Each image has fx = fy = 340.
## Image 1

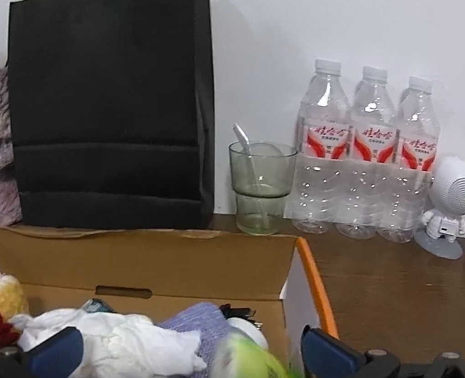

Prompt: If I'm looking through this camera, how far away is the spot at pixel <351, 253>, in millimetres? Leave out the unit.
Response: 405

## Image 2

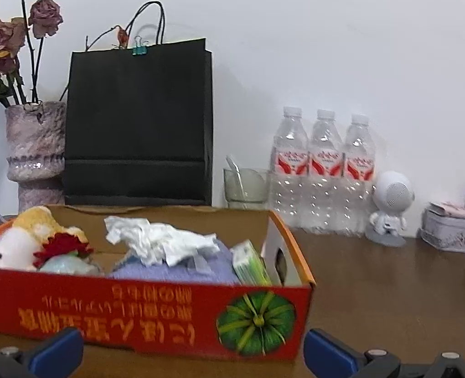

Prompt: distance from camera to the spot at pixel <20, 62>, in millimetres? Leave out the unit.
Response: 610

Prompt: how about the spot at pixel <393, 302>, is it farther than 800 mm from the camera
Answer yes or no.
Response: No.

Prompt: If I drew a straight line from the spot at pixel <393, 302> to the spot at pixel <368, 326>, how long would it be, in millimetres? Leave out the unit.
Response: 73

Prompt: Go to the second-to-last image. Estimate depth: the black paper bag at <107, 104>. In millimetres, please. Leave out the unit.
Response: 354

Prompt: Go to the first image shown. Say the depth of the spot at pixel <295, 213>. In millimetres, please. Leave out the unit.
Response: 450

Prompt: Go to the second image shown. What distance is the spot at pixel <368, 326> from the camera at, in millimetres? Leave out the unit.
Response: 304

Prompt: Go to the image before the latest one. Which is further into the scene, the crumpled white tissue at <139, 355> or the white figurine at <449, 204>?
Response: white figurine

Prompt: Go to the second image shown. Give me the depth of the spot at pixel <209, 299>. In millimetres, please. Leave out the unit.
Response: 229

